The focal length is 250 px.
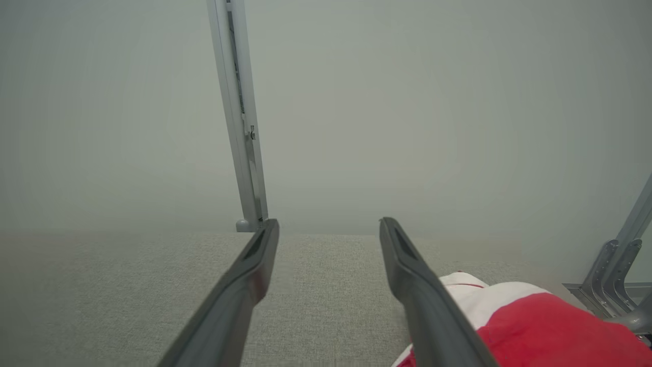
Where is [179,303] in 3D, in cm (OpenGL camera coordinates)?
(-16.1, -11.1, -27.5)

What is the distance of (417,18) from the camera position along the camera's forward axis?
498 millimetres

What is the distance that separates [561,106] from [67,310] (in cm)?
91.1

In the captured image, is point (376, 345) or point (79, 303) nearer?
point (376, 345)

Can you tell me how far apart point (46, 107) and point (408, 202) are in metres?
1.002

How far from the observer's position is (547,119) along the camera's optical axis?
0.545 metres

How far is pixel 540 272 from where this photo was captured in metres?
0.351

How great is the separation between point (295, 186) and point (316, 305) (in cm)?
44.6

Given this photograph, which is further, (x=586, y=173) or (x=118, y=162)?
(x=118, y=162)

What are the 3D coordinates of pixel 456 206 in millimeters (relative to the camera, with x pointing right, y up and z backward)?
(347, -7, -656)

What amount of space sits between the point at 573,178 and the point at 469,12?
466 mm

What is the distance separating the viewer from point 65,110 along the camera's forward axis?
63.8 cm

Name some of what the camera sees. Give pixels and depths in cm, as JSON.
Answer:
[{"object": "garment", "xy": [535, 326], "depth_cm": 17.4}]

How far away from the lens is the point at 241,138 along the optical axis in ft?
2.100

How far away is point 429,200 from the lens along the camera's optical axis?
657 mm

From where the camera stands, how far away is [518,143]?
574 millimetres

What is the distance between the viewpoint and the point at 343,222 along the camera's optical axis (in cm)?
71.6

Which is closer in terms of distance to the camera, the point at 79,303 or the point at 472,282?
the point at 472,282
